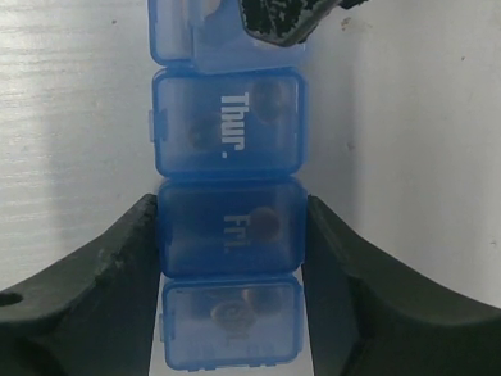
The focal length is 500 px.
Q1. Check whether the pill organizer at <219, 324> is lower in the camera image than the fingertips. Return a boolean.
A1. true

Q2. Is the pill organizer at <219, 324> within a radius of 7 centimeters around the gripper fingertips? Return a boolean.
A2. true

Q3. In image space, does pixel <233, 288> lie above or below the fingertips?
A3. below

